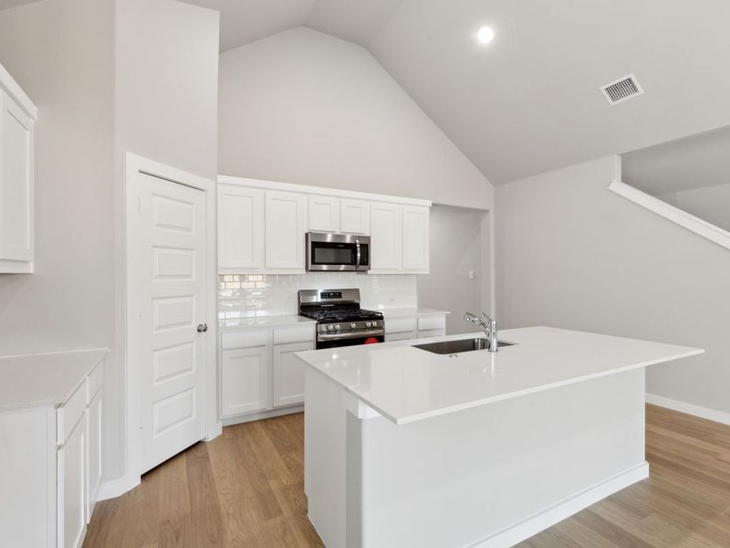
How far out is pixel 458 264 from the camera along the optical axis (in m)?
6.59

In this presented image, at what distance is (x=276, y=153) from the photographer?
434cm

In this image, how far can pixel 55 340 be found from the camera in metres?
2.26

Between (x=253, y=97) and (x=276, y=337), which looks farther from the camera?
(x=253, y=97)

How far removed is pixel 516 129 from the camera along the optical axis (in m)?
4.69

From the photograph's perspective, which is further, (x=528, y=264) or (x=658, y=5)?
(x=528, y=264)

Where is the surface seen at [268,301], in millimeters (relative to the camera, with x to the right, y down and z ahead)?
(-1024, 297, 4094)

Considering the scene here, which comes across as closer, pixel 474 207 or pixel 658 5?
pixel 658 5

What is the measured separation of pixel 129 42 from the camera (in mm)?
2481

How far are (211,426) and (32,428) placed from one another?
5.81 feet

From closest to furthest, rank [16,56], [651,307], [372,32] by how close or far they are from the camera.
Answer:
[16,56] < [651,307] < [372,32]

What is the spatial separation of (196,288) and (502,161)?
171 inches

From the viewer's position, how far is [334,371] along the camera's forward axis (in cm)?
178

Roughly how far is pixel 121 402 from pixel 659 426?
4.30 meters

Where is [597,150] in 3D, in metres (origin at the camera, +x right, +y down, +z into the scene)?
(2.67, -1.42, 4.28)

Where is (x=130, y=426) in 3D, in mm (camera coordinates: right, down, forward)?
(-1489, 965, 2461)

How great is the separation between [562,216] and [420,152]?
6.83ft

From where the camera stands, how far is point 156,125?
2645 mm

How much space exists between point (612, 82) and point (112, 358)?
4752 millimetres

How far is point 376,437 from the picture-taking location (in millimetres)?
1565

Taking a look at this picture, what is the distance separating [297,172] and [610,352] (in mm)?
3580

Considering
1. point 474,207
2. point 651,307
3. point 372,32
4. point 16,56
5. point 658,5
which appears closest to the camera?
point 16,56

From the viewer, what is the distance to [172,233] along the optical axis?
9.03 feet
